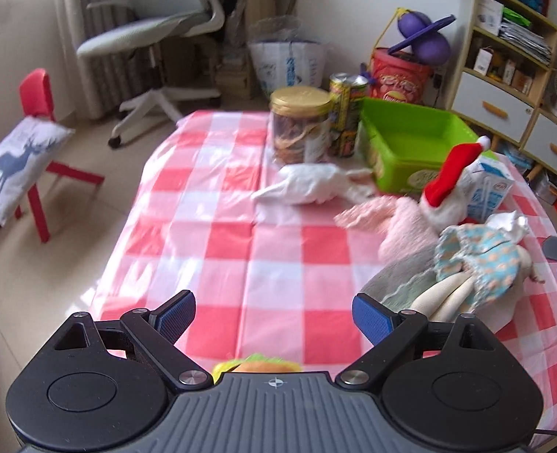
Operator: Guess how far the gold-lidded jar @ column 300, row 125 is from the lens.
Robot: about 0.334 m
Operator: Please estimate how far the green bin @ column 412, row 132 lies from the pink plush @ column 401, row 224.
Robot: about 0.331 m
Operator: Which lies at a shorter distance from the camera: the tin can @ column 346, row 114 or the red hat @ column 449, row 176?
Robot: the red hat
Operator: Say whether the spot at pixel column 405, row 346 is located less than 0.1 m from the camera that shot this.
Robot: yep
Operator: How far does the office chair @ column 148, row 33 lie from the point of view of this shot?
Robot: about 0.669 m
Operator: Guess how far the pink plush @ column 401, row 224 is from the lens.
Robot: about 0.257 m
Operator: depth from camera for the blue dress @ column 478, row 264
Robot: about 0.175 m
